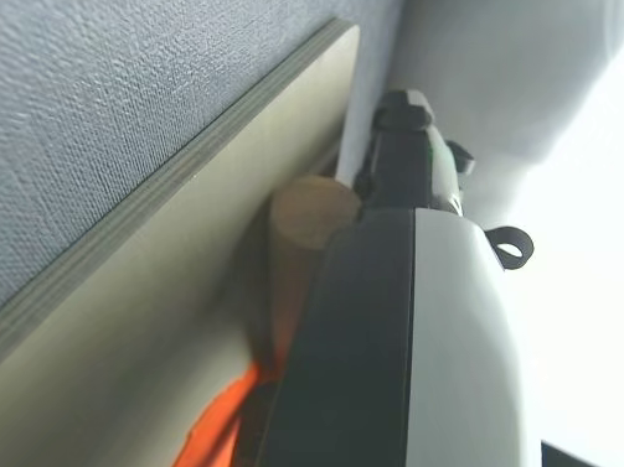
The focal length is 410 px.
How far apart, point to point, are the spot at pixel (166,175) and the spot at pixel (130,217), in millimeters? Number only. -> 11
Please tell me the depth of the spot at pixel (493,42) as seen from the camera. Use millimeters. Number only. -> 191
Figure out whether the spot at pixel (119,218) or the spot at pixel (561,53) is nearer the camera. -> spot at pixel (119,218)
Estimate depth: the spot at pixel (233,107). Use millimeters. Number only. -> 91
